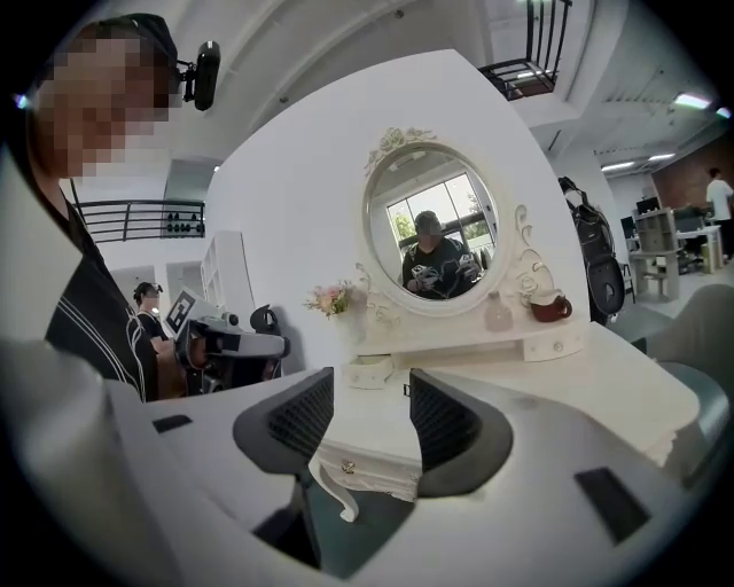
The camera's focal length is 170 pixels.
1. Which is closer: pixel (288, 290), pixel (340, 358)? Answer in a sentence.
Pixel (340, 358) is the nearer one.
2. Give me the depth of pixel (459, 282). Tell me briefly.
Estimated at 21.3 in.
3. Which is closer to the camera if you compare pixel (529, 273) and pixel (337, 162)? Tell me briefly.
Looks like pixel (529, 273).
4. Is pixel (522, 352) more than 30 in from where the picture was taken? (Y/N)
N
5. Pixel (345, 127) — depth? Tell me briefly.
Estimated at 26.6 in.
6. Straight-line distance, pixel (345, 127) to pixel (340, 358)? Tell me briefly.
47.3 in or so.
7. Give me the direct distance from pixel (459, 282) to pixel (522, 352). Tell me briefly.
Just about 11.3 in.
